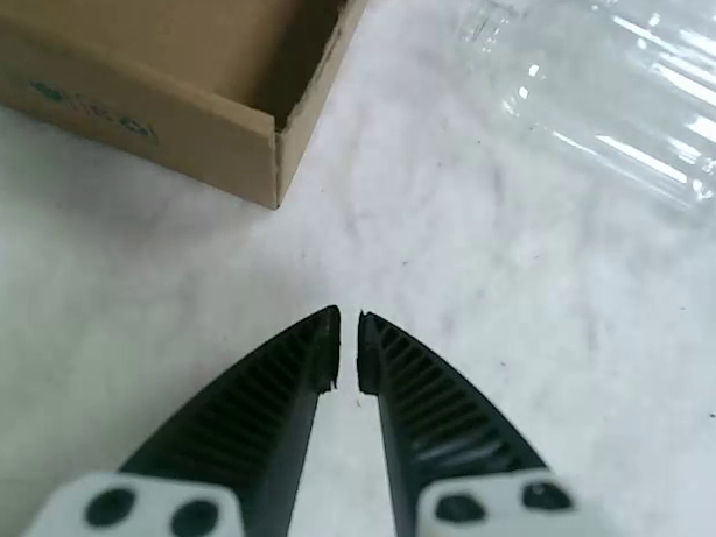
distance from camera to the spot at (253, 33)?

~20.3 centimeters

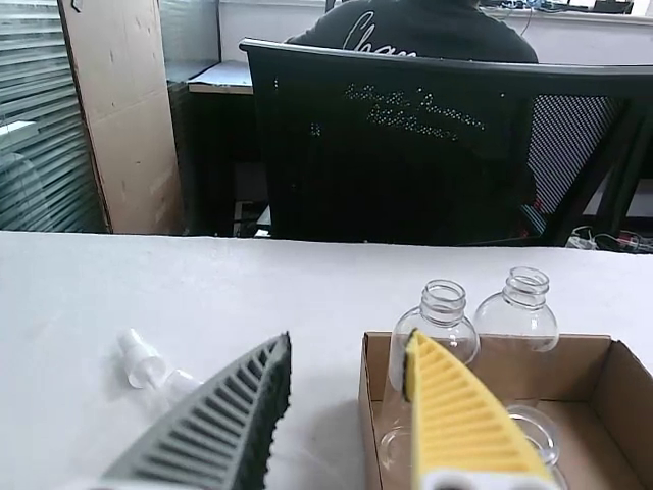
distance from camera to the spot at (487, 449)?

~8.4 centimeters

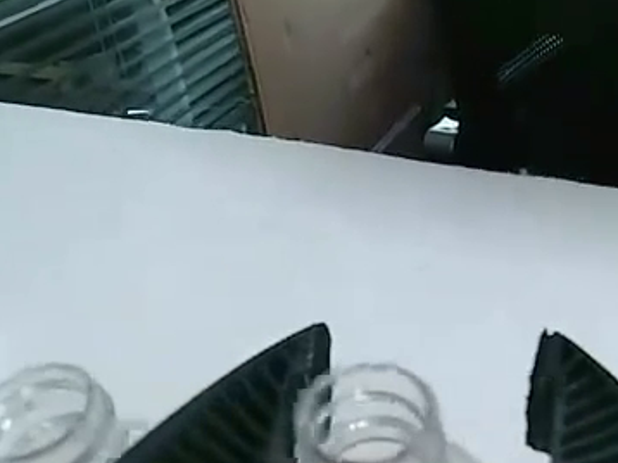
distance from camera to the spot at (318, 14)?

~153.7 centimeters

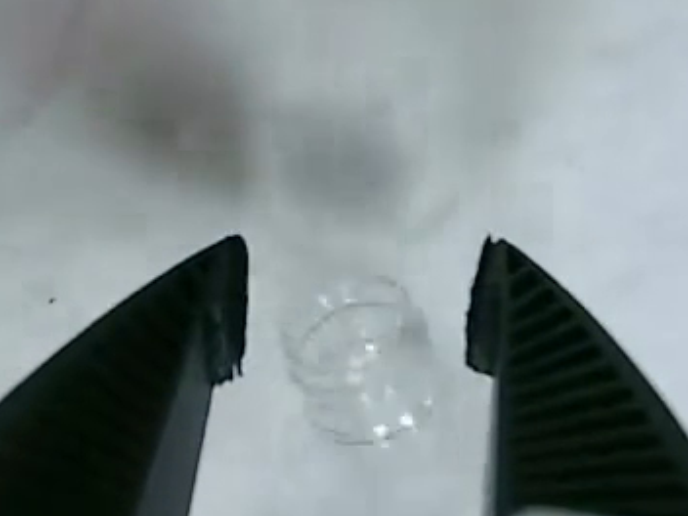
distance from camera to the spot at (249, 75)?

~14.1 centimeters

